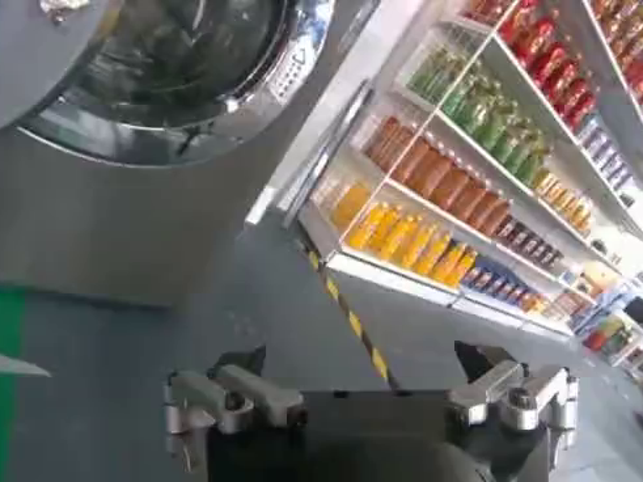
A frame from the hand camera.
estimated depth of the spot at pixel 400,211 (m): 1.8
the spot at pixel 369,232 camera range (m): 1.7
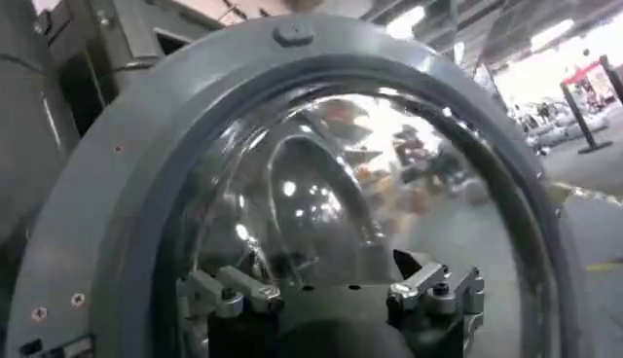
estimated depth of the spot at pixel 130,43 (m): 0.4
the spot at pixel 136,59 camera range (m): 0.4
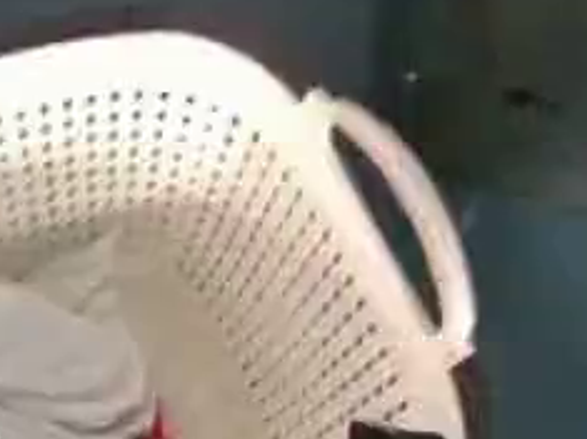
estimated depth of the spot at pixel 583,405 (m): 0.6
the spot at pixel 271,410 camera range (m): 0.5
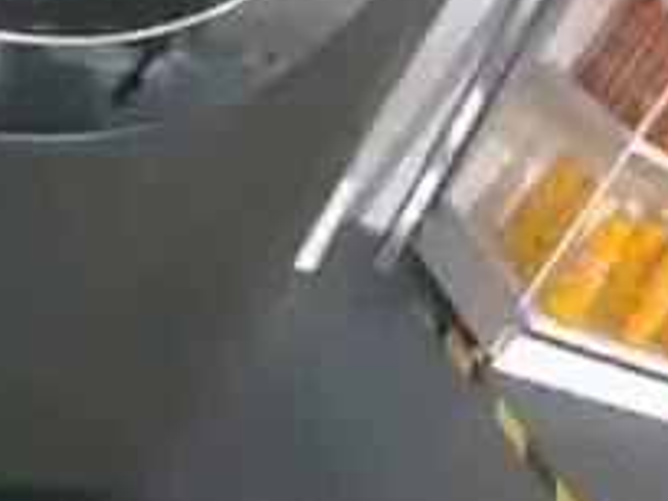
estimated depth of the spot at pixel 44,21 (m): 0.7
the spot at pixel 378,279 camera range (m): 1.9
